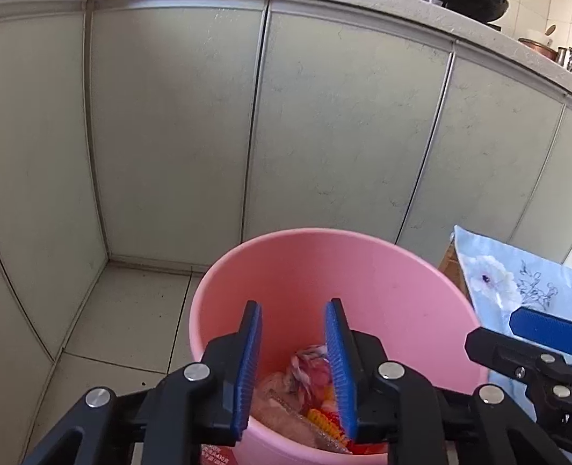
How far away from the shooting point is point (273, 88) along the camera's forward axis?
24.42 inches

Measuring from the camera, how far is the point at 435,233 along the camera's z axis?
32.85 inches

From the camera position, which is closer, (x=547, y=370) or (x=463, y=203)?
(x=547, y=370)

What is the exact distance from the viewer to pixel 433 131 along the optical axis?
67.3cm

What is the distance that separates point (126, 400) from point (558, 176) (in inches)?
43.34

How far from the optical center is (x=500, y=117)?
64.5cm

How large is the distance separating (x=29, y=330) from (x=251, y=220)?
55.8 cm

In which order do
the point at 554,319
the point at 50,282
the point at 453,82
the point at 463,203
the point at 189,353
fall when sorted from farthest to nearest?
the point at 463,203 → the point at 189,353 → the point at 453,82 → the point at 50,282 → the point at 554,319

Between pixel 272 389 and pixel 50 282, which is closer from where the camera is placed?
pixel 272 389

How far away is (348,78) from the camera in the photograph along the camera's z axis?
0.610 metres

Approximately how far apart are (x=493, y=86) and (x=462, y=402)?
0.787 metres

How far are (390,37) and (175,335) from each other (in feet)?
2.676

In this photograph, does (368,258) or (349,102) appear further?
(349,102)

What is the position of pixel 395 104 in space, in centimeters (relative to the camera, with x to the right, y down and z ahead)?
(23.0, -27.2, 64.0)

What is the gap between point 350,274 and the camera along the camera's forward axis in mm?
335

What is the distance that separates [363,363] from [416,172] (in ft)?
2.390

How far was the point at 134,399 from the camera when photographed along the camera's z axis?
0.073 meters

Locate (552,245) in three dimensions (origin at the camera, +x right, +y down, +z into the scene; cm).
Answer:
(92.9, 5.0, 88.5)

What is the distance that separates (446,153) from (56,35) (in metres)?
0.866

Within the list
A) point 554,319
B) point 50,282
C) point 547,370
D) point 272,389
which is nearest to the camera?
point 547,370

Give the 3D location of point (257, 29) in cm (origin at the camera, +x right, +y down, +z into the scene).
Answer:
(-5.7, -38.7, 54.9)

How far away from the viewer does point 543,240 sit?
869mm

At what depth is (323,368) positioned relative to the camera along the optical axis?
38.0 centimetres
